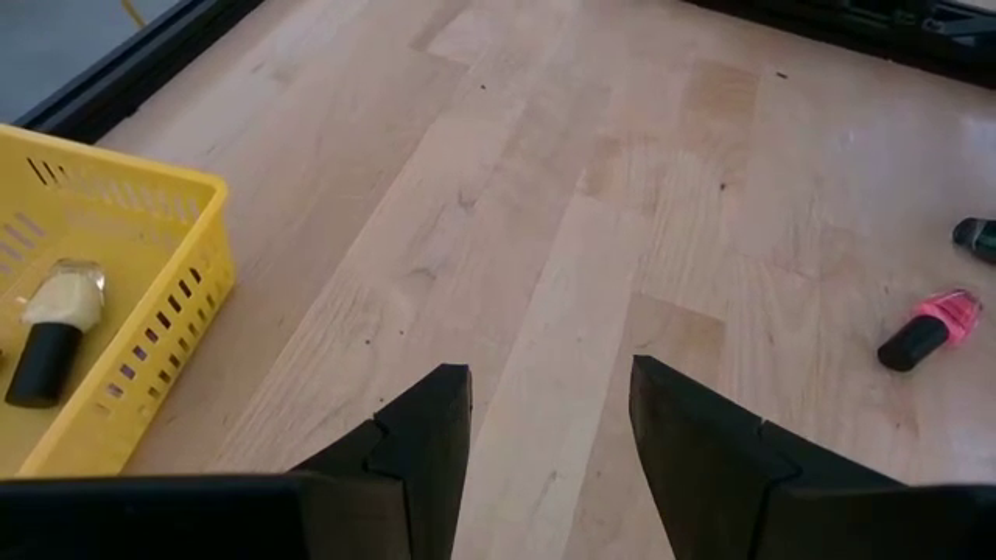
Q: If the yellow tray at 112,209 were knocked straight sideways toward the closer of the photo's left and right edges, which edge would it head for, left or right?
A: left
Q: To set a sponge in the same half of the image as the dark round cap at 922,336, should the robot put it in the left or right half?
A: right
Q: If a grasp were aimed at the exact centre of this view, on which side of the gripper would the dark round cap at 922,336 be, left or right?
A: right
